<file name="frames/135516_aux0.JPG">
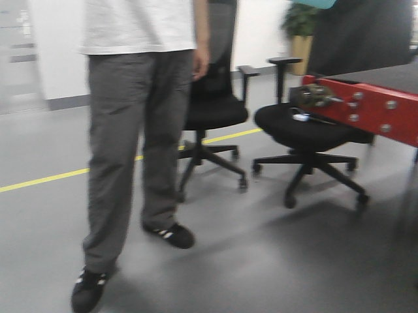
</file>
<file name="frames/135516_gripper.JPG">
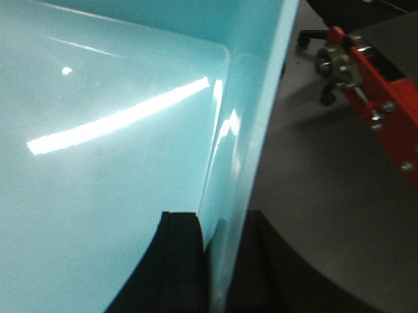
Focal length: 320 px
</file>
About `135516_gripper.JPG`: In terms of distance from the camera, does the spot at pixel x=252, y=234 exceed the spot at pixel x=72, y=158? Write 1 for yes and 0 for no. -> 0
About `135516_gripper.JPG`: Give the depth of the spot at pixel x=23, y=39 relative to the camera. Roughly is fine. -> About 21 centimeters
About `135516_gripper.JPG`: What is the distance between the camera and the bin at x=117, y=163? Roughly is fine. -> About 20 centimeters
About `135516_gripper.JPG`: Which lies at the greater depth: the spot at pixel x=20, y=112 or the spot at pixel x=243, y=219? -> The spot at pixel x=20, y=112
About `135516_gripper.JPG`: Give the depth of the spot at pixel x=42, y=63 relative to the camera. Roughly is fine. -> About 21 centimeters
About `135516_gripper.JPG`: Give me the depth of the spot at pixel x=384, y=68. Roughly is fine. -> About 53 centimeters
